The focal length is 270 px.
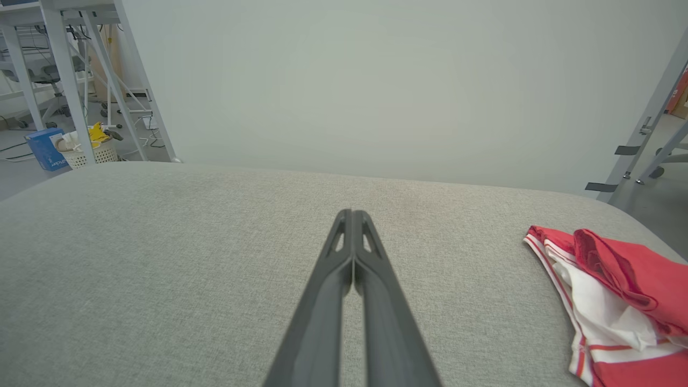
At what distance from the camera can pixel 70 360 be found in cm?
20.5

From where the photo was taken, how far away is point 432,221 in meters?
0.347

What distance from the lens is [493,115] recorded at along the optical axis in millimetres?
559

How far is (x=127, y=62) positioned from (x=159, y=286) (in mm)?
3353

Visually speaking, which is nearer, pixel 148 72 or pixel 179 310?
pixel 179 310

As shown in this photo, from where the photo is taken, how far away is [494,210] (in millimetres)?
376

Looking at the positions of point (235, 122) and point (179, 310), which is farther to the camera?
point (235, 122)

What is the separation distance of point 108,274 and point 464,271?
14.92 inches

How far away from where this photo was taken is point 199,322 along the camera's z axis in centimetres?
23.1

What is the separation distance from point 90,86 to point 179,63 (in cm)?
254.4

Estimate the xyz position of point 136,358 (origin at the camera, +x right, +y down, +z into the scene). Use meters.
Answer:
(-0.167, 0.135, 0.207)

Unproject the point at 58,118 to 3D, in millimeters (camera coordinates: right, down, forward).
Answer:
(-2636, -696, 2320)

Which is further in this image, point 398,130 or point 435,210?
point 398,130

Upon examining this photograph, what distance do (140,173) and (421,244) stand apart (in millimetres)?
524

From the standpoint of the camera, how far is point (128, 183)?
451 millimetres

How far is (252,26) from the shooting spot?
580 millimetres

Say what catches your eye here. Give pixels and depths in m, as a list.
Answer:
- garment [607,291]: 0.227 m

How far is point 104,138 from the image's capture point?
1.371 m
